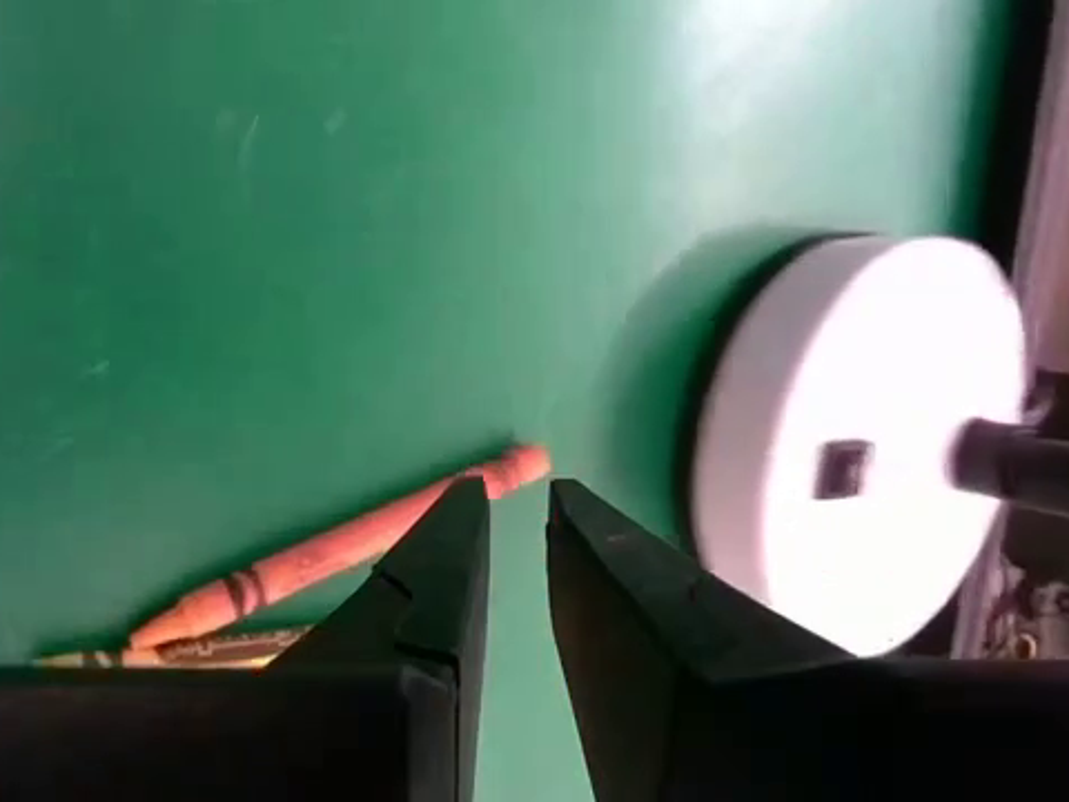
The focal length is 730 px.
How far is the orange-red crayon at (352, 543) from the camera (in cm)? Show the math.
Physical size ≈ 9.8 cm
Edge pixels: (123, 647), (548, 456)
Apparent size = √((548 - 123)² + (647 - 456)²) = 466 px
Depth = focal length × physical size / apparent size = 730 × 9.8 / 466 = 15.4 cm
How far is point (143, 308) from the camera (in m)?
0.13
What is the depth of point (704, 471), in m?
0.19
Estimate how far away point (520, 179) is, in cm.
16.0
